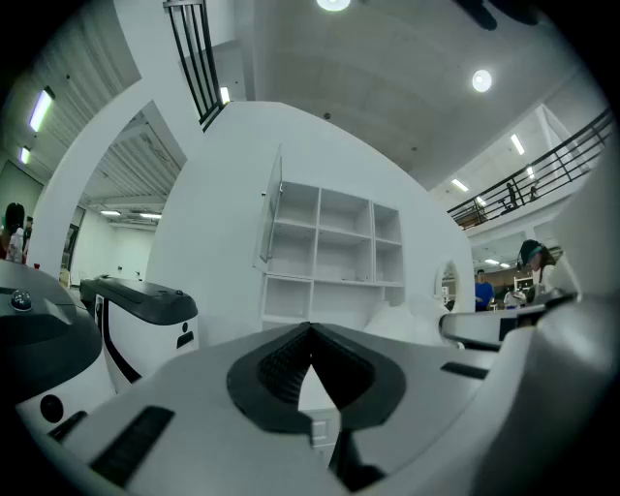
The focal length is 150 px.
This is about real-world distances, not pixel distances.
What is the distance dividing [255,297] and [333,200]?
3.202 feet

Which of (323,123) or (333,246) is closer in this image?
(333,246)

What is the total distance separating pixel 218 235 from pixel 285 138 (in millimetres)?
1317

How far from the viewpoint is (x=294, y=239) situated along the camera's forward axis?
114.2 cm

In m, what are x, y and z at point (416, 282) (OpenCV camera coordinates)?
(1.077, 0.341, 1.277)

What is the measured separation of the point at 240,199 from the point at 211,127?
1.38 meters

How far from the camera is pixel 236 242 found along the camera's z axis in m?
1.10

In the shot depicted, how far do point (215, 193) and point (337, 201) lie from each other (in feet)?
3.61

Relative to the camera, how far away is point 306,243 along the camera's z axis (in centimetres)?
115.3

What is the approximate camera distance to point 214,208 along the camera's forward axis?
1128mm

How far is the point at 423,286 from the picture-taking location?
1282 millimetres

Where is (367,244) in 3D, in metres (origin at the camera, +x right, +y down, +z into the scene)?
(0.425, -0.032, 1.035)

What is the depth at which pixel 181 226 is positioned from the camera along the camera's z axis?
104.9 centimetres

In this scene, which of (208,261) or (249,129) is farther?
(249,129)

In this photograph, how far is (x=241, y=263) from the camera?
3.508 ft

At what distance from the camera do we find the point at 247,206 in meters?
1.18

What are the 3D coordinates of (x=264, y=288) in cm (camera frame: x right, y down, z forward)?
(-25.6, 22.4, 79.7)

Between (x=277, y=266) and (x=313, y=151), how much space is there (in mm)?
1300

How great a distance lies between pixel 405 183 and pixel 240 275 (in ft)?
6.96

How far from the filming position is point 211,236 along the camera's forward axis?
107.5 centimetres

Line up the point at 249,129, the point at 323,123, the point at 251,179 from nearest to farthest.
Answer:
the point at 251,179 < the point at 249,129 < the point at 323,123

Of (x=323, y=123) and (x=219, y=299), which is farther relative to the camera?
(x=323, y=123)

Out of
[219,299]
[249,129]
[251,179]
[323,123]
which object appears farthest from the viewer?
[323,123]
